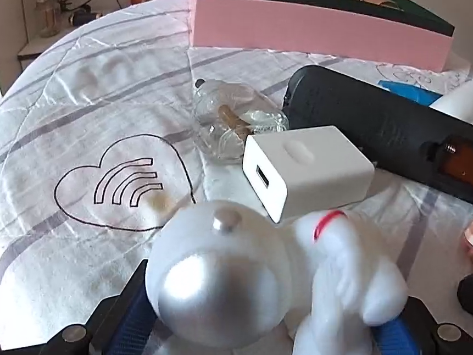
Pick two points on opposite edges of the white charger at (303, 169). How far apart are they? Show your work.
Actual size ≈ 5.5 cm
Opposite edges: (249, 183), (362, 155)
Size in pixels = √((362 − 249)² + (183 − 155)²) = 116 px
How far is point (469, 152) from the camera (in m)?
0.16
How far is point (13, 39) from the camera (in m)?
0.81
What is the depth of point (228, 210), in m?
0.09
